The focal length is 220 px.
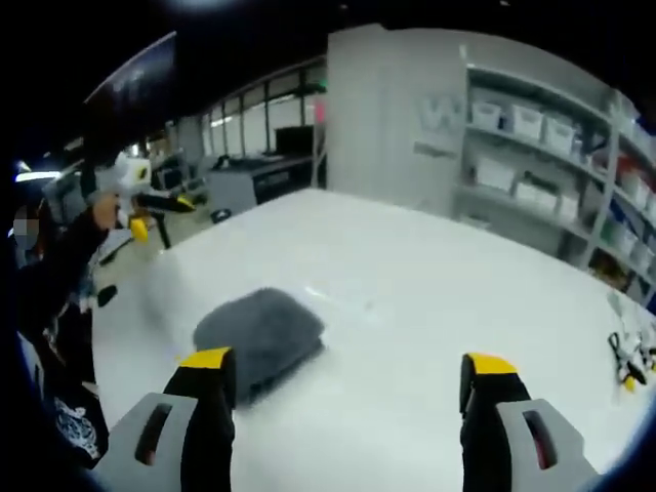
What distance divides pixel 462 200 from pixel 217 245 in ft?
7.787

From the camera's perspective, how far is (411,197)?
248.2cm

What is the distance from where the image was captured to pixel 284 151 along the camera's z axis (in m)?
3.465

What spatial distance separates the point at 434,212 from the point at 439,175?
17.97 inches

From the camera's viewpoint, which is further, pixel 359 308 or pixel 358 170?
pixel 358 170

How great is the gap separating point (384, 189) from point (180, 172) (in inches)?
173.22

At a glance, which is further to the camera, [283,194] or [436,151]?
[283,194]

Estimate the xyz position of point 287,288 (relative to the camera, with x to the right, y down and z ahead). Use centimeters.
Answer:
(-12.3, 7.1, 46.6)

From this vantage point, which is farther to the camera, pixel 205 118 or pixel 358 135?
pixel 205 118

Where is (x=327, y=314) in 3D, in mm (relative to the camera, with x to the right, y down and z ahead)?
(-30, 110, 406)

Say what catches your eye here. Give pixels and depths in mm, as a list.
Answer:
- white table [431,298]: 436 mm
- folded grey towel [262,330]: 286 mm

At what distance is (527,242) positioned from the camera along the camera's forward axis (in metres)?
1.832

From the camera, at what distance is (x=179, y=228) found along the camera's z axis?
250.3cm

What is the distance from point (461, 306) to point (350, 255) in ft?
1.025

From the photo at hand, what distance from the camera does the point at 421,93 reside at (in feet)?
5.898

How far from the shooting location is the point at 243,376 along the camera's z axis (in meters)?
0.226

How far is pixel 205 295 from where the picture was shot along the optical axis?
0.432 metres

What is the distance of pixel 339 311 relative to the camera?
1.351 feet
